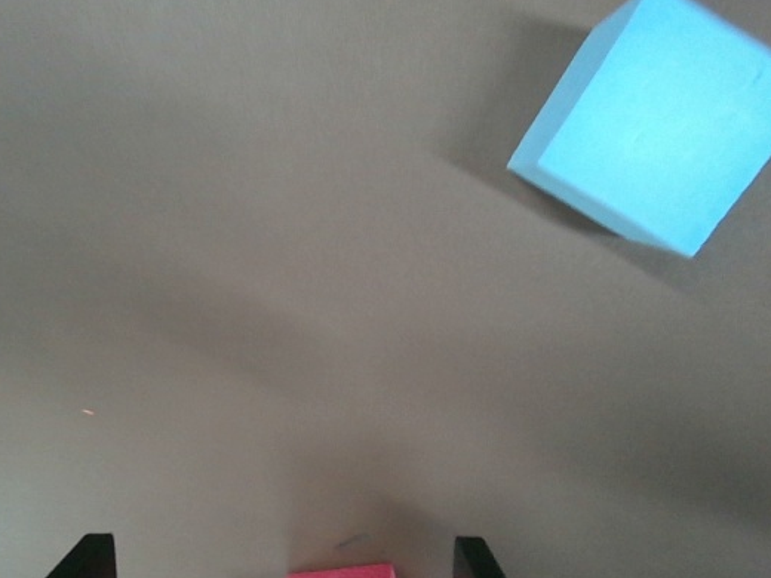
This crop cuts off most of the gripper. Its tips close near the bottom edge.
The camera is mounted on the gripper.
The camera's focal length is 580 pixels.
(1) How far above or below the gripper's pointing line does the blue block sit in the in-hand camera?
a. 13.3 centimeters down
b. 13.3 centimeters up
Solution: b. 13.3 centimeters up
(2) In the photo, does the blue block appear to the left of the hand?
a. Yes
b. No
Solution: b. No
